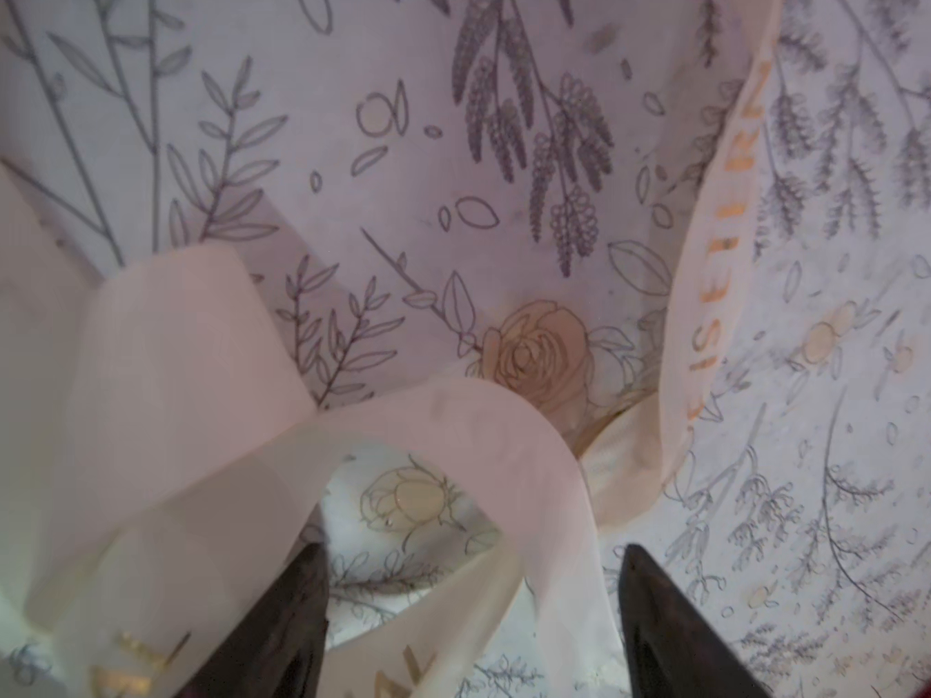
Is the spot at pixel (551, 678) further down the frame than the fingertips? yep
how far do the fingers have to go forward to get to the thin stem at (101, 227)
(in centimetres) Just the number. 0.5
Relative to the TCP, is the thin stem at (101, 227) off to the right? nope
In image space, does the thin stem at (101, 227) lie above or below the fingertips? above
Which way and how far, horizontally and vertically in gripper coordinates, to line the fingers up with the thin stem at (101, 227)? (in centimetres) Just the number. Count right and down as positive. [-5.4, -6.7]
